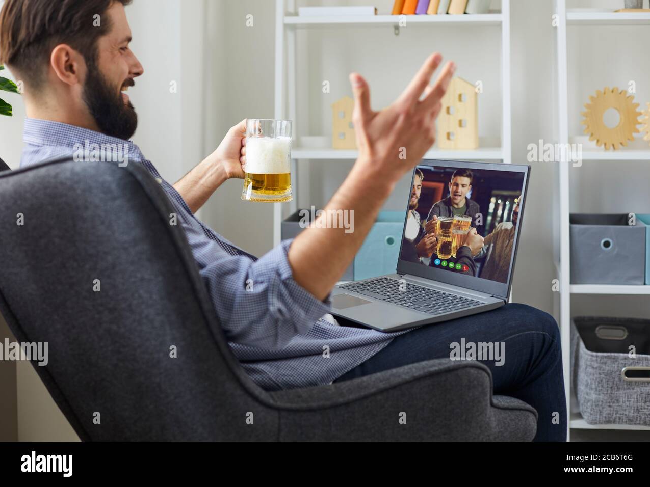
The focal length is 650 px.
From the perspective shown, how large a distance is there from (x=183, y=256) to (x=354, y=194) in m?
0.21

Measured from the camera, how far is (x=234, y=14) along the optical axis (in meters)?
2.21

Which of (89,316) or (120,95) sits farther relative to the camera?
(120,95)

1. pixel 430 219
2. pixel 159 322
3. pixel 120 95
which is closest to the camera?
pixel 159 322

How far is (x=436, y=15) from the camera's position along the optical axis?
1859 mm

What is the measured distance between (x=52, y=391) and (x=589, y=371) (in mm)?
1416

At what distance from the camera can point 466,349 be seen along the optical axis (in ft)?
3.45

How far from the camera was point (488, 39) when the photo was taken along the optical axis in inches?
83.4

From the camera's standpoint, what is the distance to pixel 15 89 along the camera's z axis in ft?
4.24

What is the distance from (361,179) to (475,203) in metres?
0.69

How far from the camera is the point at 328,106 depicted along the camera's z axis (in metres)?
2.21

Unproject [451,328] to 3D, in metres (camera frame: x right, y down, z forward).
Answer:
(0.21, 0.14, 1.09)

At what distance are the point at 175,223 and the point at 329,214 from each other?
6.9 inches

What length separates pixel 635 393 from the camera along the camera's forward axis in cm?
174

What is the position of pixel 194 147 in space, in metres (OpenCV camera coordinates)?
(-0.38, -0.28, 1.92)

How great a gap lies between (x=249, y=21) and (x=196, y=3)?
29cm

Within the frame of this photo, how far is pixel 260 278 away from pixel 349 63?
155 cm

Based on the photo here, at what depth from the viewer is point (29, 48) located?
3.07 feet

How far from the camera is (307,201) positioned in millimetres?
2244

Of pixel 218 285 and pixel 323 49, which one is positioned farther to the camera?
pixel 323 49

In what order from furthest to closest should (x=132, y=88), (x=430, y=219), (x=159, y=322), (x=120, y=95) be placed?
(x=132, y=88)
(x=430, y=219)
(x=120, y=95)
(x=159, y=322)

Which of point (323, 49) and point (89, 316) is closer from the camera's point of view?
point (89, 316)

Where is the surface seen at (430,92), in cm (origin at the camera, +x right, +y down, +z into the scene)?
(12, -17, 74)
